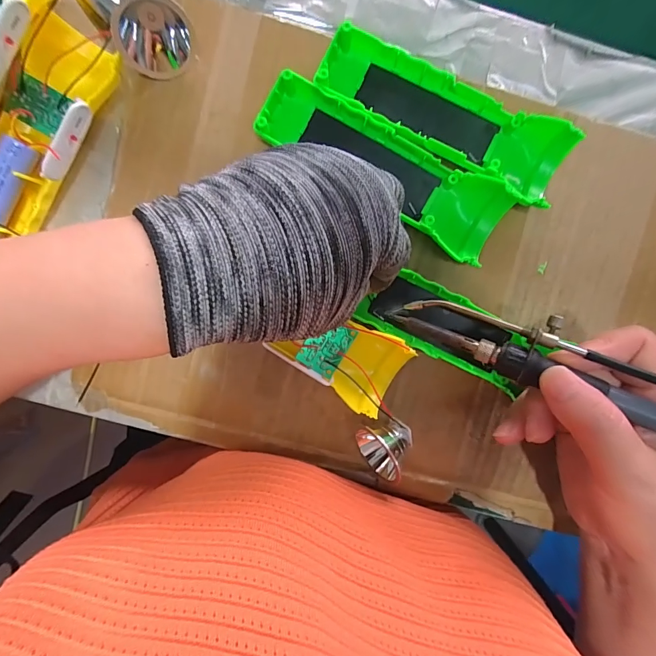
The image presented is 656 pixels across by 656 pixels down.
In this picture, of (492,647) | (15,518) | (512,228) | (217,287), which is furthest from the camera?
(15,518)

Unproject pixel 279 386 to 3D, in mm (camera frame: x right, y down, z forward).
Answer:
(-33, 40, 259)

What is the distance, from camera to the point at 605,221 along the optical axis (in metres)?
0.259

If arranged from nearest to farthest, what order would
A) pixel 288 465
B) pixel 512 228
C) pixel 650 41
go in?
pixel 288 465
pixel 512 228
pixel 650 41

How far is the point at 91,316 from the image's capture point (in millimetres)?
131

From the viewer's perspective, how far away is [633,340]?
0.197 meters

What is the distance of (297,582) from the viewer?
164mm

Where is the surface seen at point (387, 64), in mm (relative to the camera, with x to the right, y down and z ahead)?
(38, -167, 238)

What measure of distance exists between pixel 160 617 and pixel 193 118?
0.266 meters

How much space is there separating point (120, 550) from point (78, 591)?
0.063 ft

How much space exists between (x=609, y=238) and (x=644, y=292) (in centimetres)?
4.8

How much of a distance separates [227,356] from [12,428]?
408 mm

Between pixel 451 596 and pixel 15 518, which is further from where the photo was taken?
pixel 15 518

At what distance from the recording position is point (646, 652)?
0.213m

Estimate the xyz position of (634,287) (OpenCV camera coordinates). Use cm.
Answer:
(21.7, -2.9, 26.4)

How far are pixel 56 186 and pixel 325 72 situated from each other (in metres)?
0.180

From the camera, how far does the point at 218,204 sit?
0.143 metres

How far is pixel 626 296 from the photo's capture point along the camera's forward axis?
264 millimetres

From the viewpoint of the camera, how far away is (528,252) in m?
0.258

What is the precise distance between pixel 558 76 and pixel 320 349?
0.249 metres

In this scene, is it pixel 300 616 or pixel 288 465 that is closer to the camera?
pixel 300 616

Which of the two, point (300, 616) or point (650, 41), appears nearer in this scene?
point (300, 616)

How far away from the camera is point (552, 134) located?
0.765 feet
